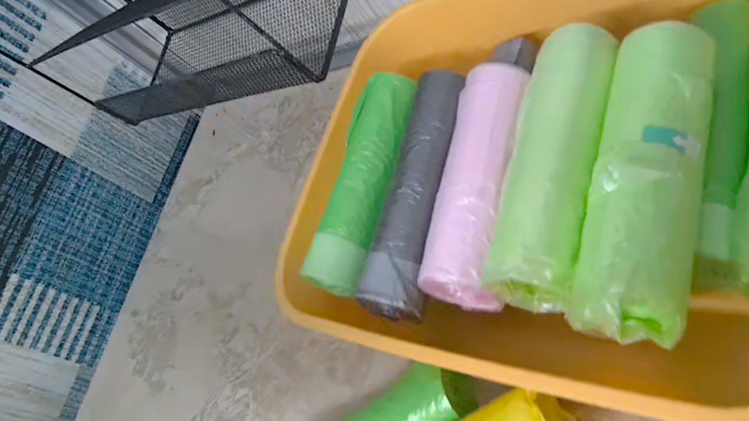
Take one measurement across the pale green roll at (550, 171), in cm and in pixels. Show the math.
Real size: about 14.7 cm
Endpoints: (520, 307), (584, 23)
Apparent size = sqrt((584 - 520)^2 + (307 - 23)^2) = 291 px
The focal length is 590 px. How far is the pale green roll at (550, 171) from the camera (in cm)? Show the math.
Depth = focal length * real size / apparent size = 590 * 14.7 / 291 = 29.8 cm
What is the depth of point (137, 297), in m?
0.690
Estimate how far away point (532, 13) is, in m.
0.411
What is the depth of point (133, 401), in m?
0.611
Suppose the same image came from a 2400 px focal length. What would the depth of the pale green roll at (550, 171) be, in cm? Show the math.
Depth = focal length * real size / apparent size = 2400 * 14.7 / 291 = 121.2 cm
